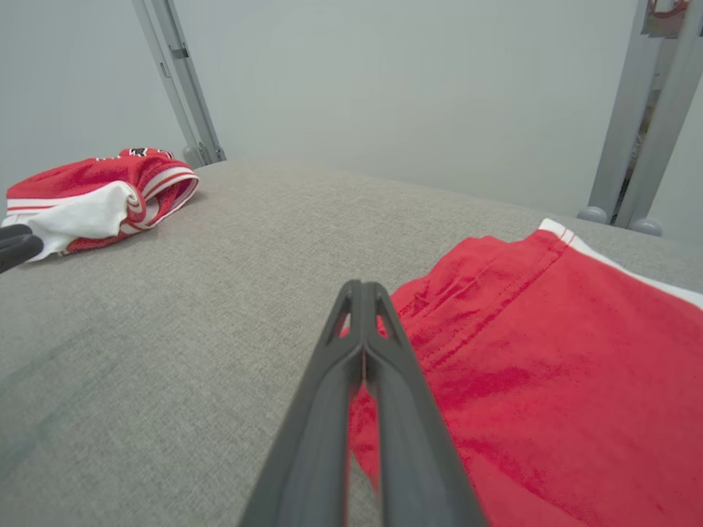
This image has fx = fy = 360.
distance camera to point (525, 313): 5.9 inches
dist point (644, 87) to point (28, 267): 27.6 inches
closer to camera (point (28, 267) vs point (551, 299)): point (551, 299)
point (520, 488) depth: 4.4 inches
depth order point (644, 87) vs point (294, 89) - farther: point (294, 89)
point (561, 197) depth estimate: 21.8 inches
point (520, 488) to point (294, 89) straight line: 32.3 inches
